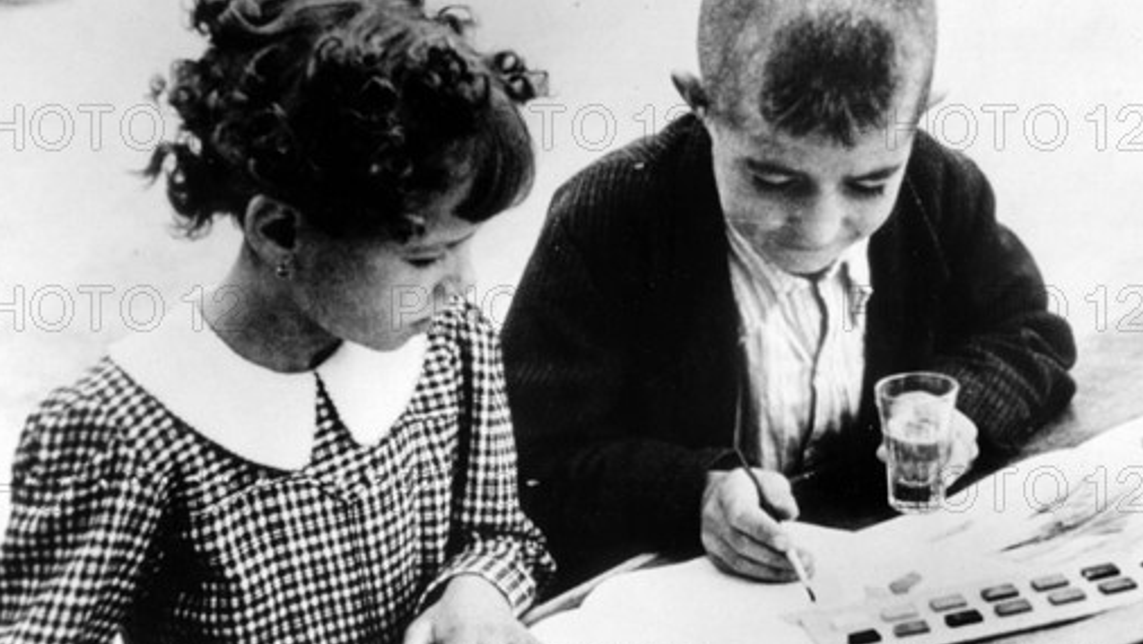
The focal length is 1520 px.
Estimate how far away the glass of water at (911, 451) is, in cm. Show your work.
Endpoints: (916, 371), (916, 512)
Actual size ≈ 9.8 cm
Size in the image = 512 − 371 = 141 px
Depth = focal length × actual size / size in the image = 1520 × 9.8 / 141 = 105.6 cm
